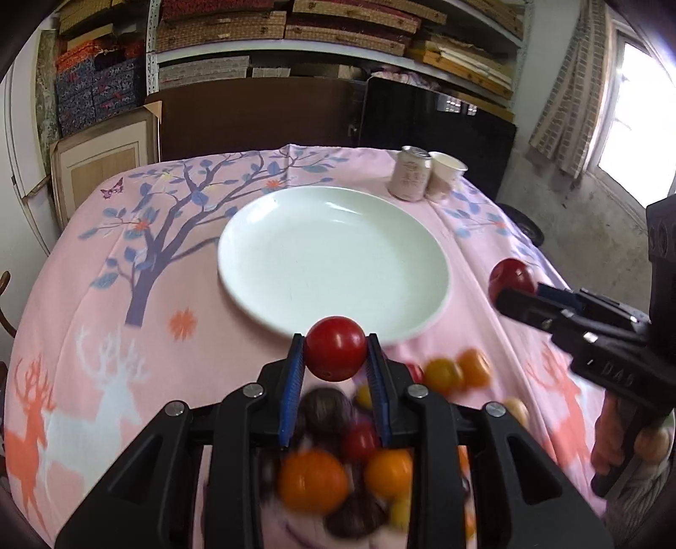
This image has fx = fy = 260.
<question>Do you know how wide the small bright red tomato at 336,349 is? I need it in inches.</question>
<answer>1.1 in or so.</answer>
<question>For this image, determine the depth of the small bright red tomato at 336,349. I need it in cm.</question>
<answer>About 10.6 cm.</answer>
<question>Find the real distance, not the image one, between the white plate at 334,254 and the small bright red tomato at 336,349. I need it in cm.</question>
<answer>About 21.0 cm.</answer>
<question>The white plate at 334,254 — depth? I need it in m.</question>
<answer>0.307 m.</answer>
